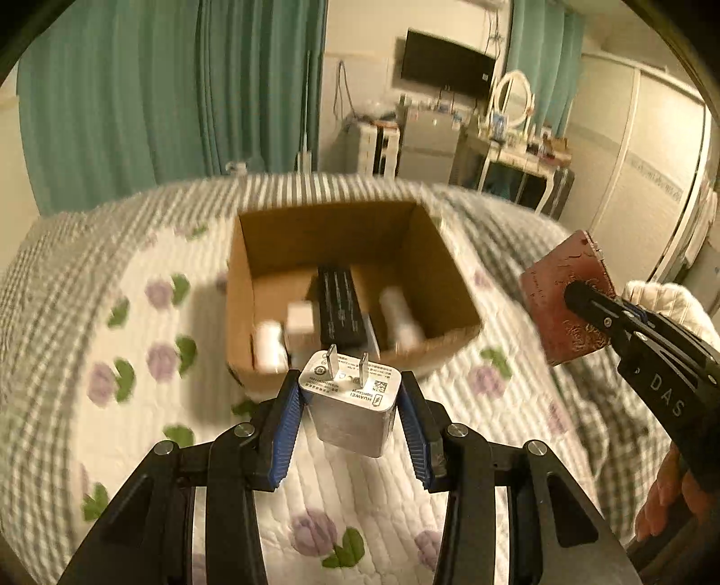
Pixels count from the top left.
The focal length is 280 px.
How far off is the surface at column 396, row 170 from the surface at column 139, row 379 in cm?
181.2 cm

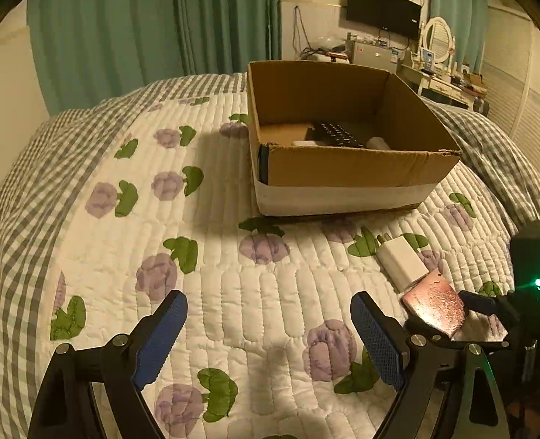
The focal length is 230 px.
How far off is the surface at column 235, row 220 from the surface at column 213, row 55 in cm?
213.5 cm

